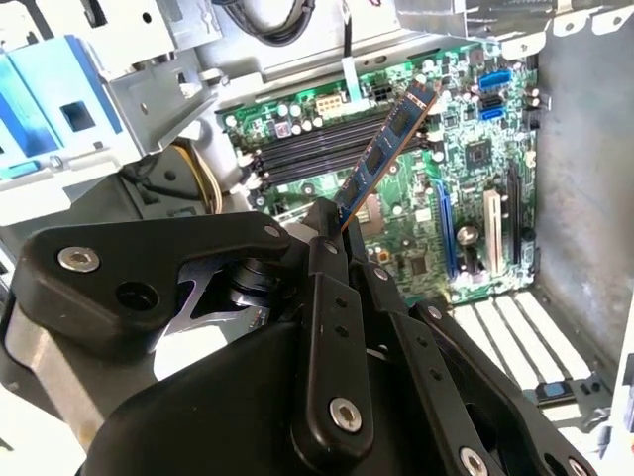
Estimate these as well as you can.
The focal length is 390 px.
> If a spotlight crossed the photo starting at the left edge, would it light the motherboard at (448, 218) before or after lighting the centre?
after
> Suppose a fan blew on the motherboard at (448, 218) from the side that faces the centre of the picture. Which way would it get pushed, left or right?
right
